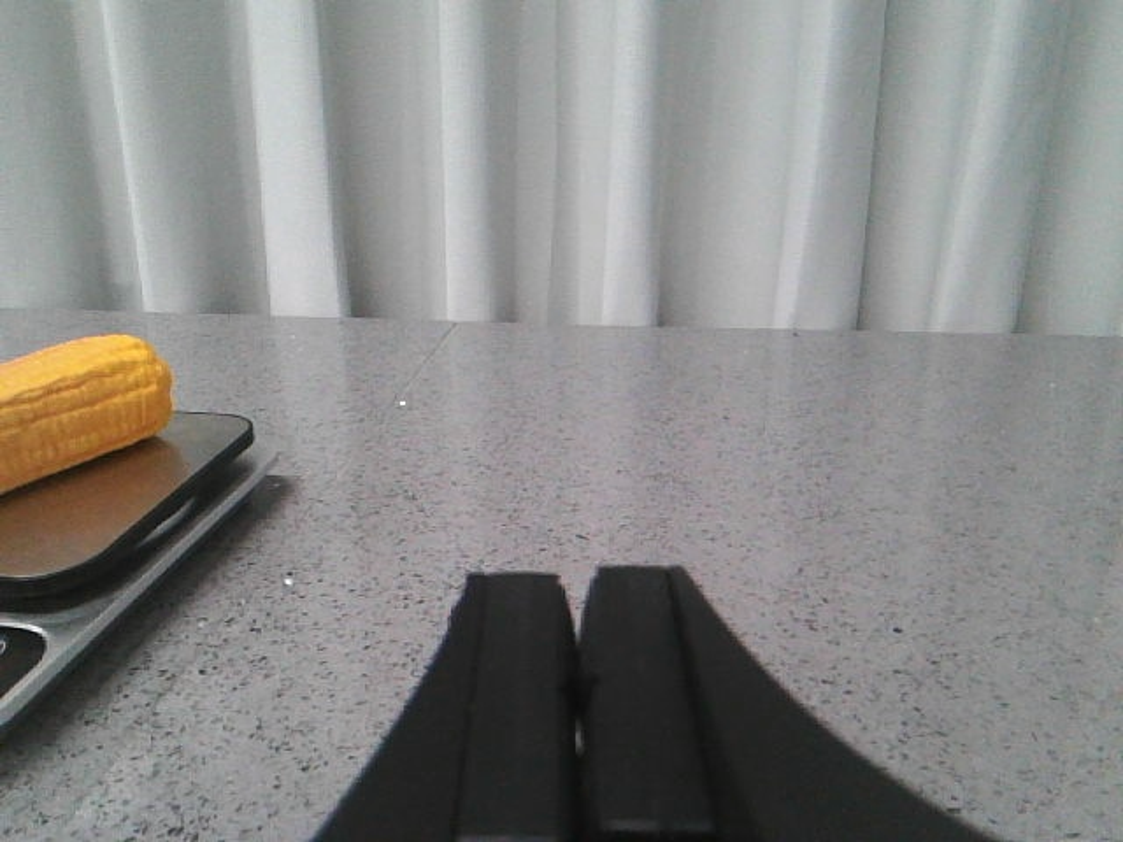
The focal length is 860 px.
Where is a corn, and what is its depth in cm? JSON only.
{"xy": [83, 399], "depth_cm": 33.2}
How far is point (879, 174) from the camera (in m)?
0.683
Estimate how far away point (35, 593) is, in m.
0.271
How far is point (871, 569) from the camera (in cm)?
35.4
